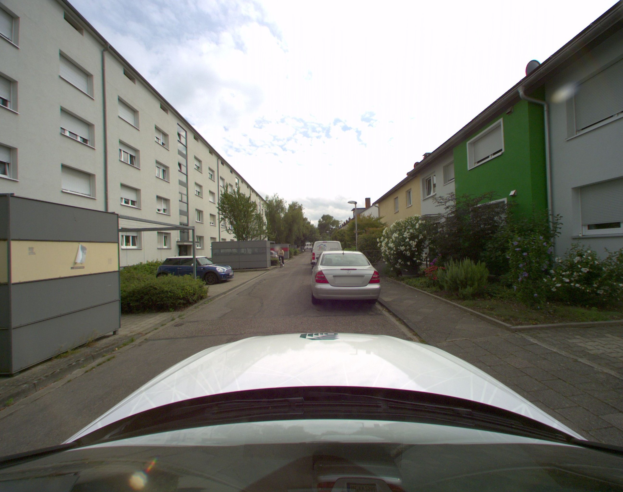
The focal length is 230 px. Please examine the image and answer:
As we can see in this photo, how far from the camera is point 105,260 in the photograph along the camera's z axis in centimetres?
422

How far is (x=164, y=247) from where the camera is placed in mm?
19458

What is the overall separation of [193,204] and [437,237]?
2353 cm

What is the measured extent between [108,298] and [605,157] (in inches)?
439

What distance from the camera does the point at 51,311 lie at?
333 cm

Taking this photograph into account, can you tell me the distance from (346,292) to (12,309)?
5.22 metres

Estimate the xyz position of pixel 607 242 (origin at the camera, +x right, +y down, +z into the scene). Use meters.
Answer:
(6.96, -0.06, 5.56)

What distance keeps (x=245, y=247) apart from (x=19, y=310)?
16262mm

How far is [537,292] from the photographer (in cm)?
477

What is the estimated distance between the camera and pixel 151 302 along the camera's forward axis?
6175 millimetres

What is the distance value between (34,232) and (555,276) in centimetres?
889

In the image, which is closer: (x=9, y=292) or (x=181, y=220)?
(x=9, y=292)

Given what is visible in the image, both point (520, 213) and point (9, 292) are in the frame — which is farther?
point (520, 213)

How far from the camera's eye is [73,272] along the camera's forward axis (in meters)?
3.64

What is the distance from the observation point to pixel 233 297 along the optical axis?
25.6 ft

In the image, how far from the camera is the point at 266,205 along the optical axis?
1996 inches

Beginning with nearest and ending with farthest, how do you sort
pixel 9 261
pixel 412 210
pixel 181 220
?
1. pixel 9 261
2. pixel 412 210
3. pixel 181 220

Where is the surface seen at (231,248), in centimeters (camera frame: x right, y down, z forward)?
(-693, 34, 1908)

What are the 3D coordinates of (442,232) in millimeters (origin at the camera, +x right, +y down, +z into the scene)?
(4252, -415, 7814)

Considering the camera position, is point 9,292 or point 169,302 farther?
point 169,302

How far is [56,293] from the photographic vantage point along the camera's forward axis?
11.1ft

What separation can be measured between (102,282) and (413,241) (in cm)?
924

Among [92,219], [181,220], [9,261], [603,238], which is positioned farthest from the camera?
[181,220]
